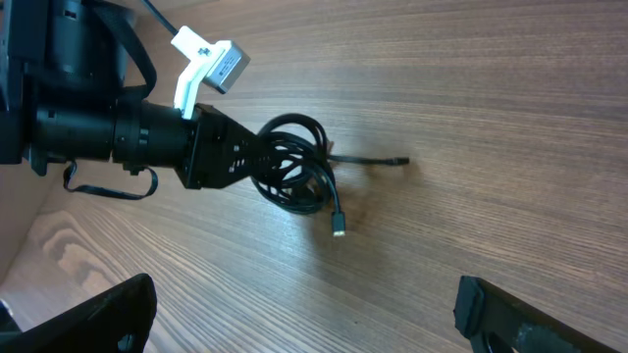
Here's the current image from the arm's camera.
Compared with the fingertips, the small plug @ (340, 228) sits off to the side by thirty-one millimetres right.
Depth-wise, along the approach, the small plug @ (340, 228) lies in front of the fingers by two hundred twenty-three millimetres.
